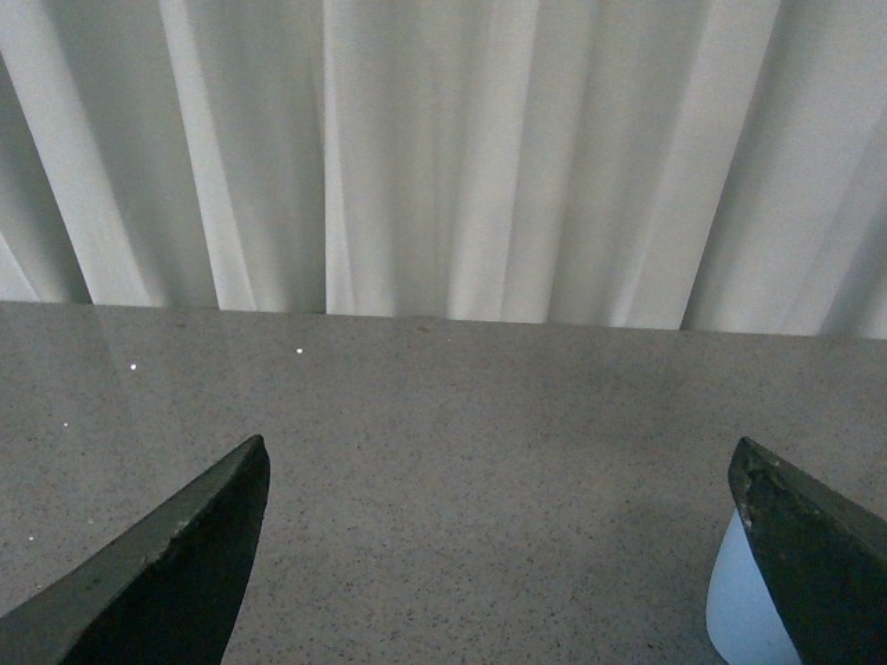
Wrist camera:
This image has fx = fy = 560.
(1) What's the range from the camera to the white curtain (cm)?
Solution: Roughly 54.9 centimetres from the viewpoint.
